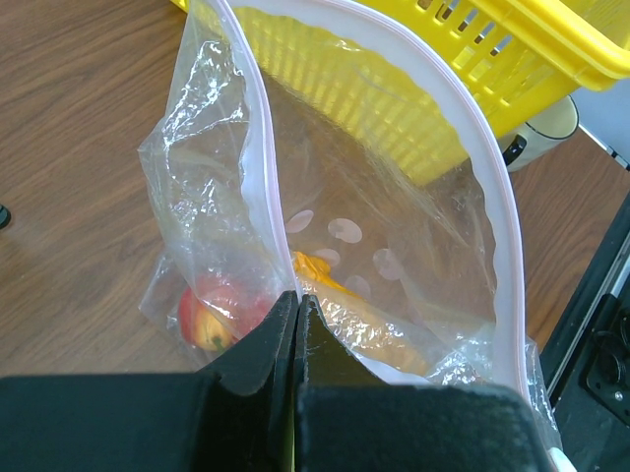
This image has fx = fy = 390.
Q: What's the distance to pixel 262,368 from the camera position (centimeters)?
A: Close to 8 cm.
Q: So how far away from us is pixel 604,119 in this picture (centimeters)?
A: I'd estimate 58 cm.
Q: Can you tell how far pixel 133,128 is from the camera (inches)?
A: Approximately 15 in.
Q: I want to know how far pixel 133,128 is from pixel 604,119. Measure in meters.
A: Just about 0.66 m.
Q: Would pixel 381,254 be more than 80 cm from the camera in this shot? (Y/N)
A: N.
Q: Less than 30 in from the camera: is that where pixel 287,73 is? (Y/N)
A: Y.
